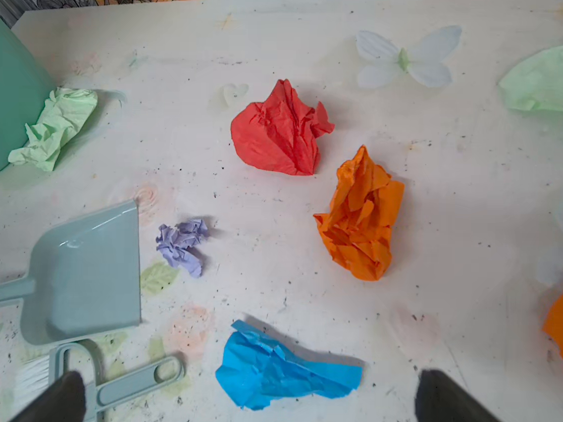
**Do you disagree or agree: the gripper isn't to the left of the dustpan in the wrist camera image.**
Agree

**Reading the camera's view from left to right, is the gripper reached before the dustpan?**
No

